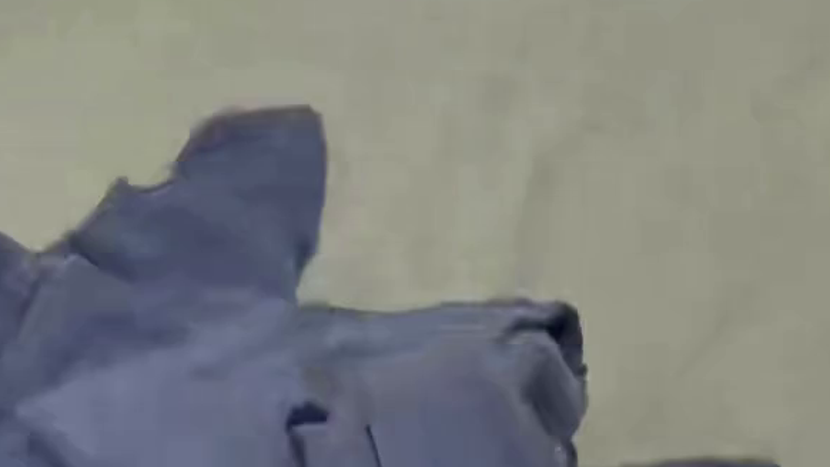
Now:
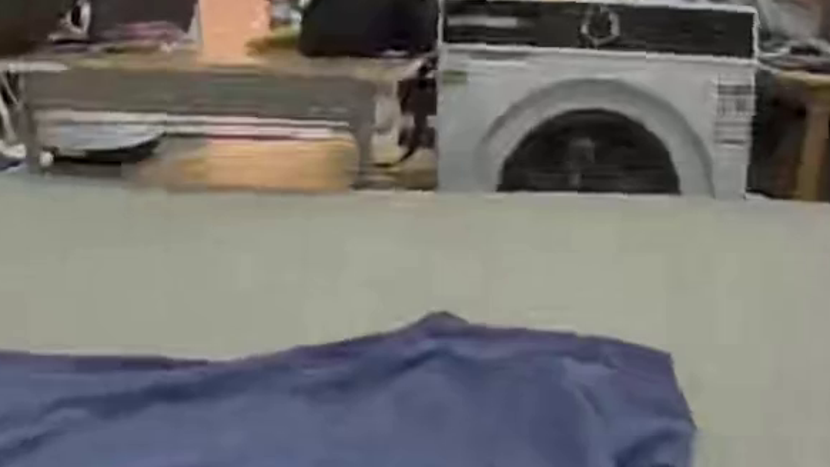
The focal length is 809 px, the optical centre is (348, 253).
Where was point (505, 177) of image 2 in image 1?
out of view
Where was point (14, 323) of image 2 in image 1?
out of view
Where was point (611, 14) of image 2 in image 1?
out of view
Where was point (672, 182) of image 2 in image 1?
out of view
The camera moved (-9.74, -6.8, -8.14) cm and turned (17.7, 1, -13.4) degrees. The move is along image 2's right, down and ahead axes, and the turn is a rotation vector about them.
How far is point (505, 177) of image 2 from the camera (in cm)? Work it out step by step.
In image 1: out of view, so can't triangulate
Estimated depth ≈ 150.9 cm
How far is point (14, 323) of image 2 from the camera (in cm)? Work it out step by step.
In image 1: out of view, so can't triangulate
Estimated depth ≈ 68.1 cm
